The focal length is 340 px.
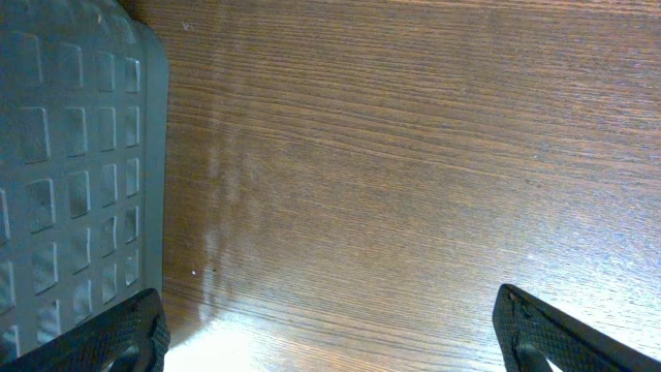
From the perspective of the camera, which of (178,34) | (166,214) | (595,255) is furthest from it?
(166,214)

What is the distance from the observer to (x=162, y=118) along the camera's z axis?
27.2 centimetres

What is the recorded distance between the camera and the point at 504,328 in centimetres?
8.8

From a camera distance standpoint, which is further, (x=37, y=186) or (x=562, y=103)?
(x=562, y=103)

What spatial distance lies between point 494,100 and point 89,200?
0.265 metres

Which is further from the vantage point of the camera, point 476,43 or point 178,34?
point 178,34

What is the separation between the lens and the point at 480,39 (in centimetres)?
21.6

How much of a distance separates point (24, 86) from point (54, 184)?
5.1 cm

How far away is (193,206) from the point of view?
29.2 cm

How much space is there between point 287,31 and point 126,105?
0.122 meters

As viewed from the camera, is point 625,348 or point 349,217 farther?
point 349,217

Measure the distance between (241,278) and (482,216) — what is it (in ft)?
0.675

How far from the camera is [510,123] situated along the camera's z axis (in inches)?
8.75

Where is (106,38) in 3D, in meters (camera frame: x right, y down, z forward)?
(-0.134, -0.088, 0.198)

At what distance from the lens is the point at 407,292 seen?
0.867ft

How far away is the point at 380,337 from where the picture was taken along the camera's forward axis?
0.913ft

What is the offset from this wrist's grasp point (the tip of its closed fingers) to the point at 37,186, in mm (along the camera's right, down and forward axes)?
(-147, -34, 72)

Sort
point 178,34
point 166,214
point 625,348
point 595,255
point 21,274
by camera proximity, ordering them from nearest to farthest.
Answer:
point 625,348 < point 21,274 < point 595,255 < point 178,34 < point 166,214

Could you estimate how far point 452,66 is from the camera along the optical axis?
0.223 meters

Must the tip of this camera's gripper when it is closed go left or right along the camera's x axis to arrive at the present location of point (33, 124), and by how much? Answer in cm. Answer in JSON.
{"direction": "left", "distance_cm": 14.3}

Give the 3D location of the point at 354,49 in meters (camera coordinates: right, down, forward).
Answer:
(0.016, -0.096, 0.234)

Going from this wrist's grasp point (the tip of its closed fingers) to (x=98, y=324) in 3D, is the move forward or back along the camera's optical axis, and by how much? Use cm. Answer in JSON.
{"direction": "back", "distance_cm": 2.2}

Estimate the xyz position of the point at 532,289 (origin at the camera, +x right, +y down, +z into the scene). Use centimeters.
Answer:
(14.6, 7.5, 24.2)

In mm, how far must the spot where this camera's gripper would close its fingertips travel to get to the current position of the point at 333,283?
188

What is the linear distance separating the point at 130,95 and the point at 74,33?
0.172 ft

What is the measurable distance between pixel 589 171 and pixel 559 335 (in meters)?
0.197

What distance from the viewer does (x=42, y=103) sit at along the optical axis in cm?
16.3
